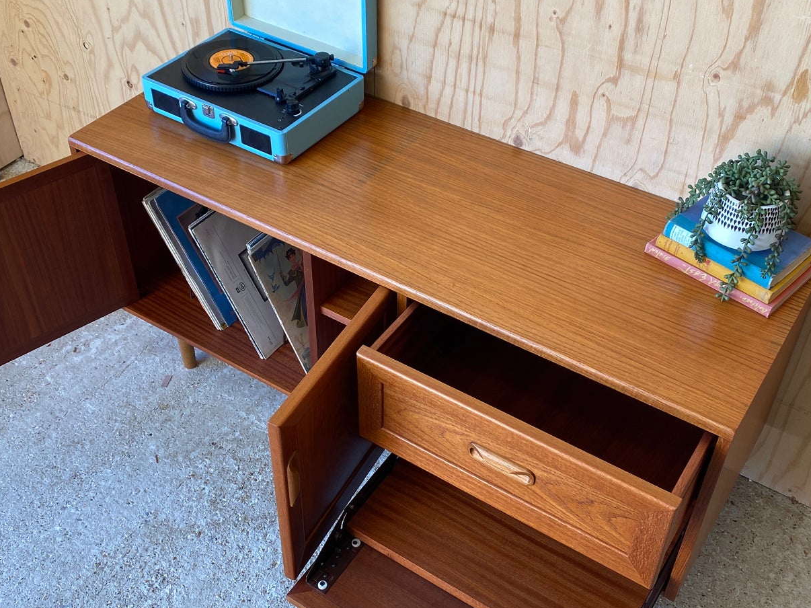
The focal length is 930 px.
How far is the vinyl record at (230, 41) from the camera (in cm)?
150.3
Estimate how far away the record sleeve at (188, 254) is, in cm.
161.6
